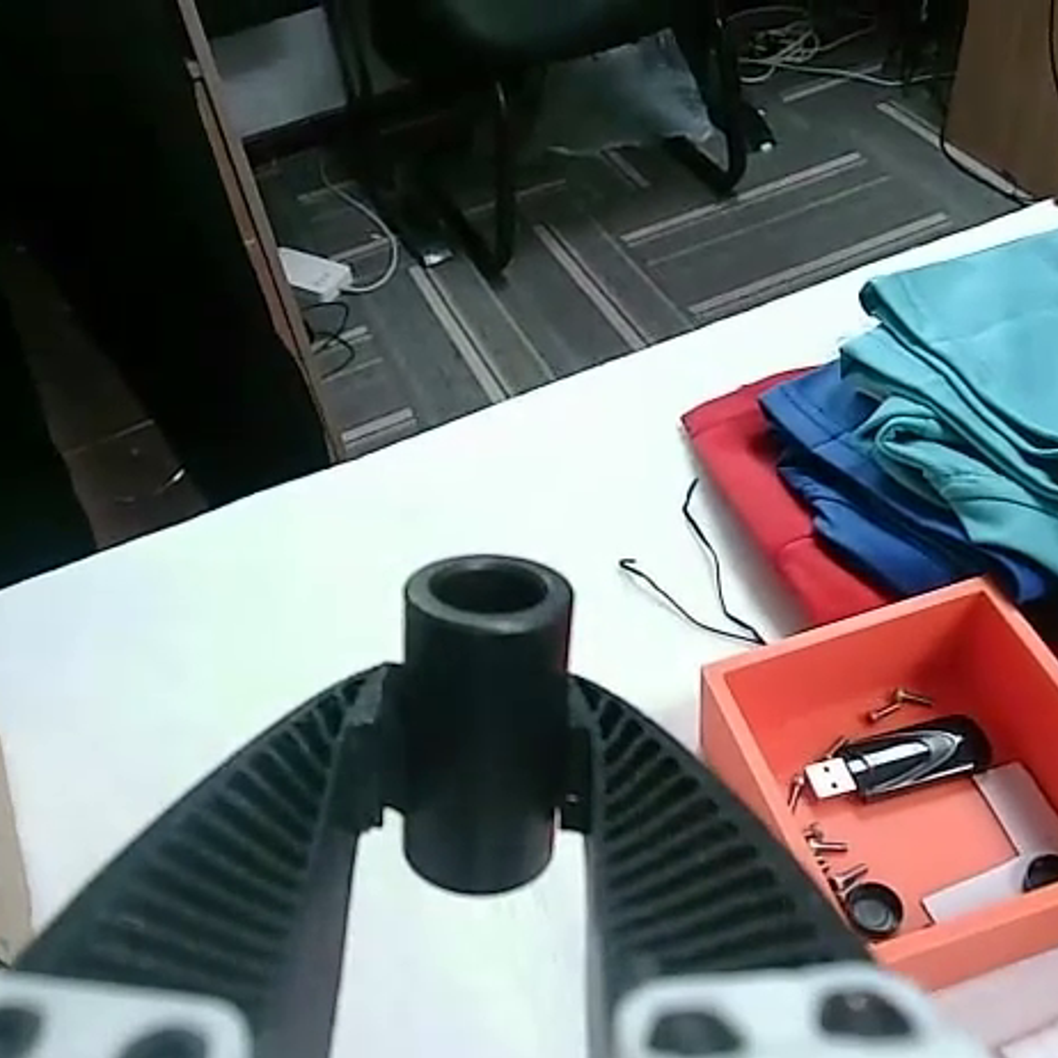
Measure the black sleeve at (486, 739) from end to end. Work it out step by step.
Real span ≈ 4.4 cm
Edge pixels: (483, 894), (490, 555)
Span in pixels = √((490 − 483)² + (894 − 555)²) = 339 px
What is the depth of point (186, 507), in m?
1.44
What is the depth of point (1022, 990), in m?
0.30
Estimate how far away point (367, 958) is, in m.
0.34
